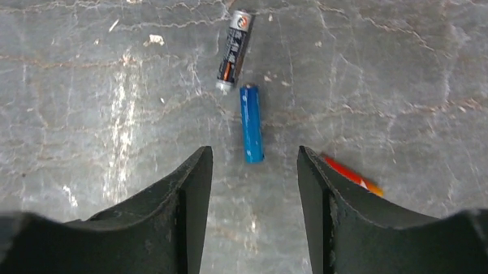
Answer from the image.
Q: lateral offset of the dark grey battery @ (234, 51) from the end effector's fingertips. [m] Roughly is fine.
left by 0.01
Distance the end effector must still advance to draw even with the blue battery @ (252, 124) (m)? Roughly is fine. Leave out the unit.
0.03
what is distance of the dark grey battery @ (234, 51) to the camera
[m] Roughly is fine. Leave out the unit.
0.17
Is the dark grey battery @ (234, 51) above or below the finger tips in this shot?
above
